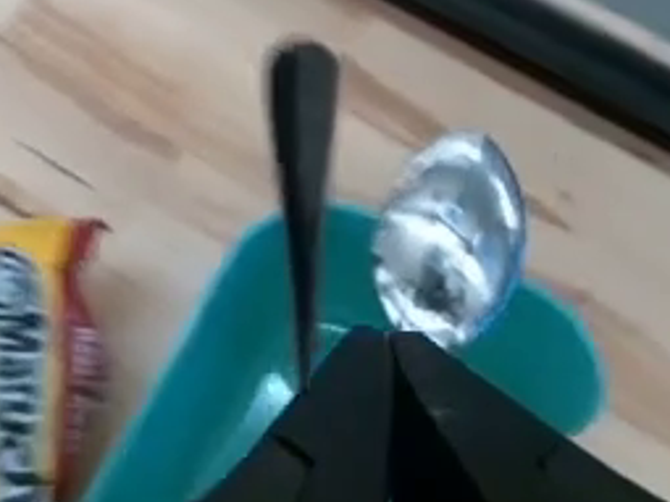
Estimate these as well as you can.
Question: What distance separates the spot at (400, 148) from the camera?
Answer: 31.2cm

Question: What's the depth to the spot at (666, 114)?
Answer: 30.8cm

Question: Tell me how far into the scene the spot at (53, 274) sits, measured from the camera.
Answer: 24.3cm

